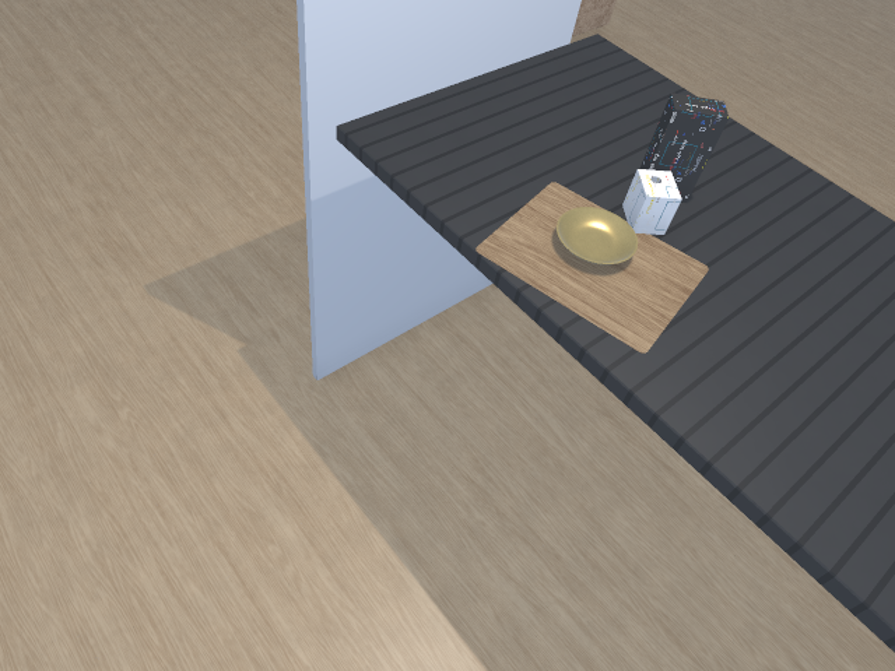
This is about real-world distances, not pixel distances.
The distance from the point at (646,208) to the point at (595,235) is 8.4 cm.
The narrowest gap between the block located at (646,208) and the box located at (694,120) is 2.4 cm.
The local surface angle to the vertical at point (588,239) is 90°.
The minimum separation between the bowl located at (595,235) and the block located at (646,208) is 1.4 cm.
